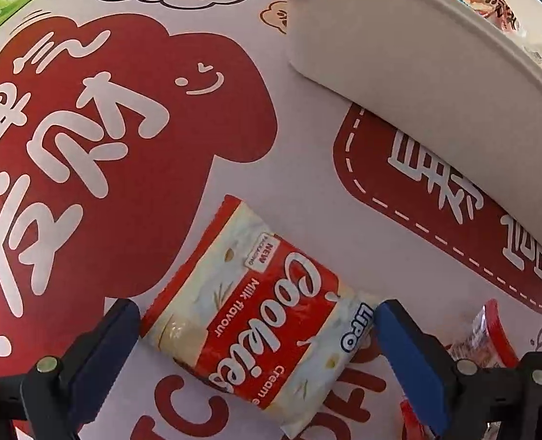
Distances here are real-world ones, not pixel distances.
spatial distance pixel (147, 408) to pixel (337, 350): 8.1cm.
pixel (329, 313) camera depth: 10.8cm.
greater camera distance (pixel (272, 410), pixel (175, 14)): Pixel (175, 14).
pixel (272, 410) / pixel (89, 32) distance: 25.8cm.
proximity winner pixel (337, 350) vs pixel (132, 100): Pixel (337, 350).
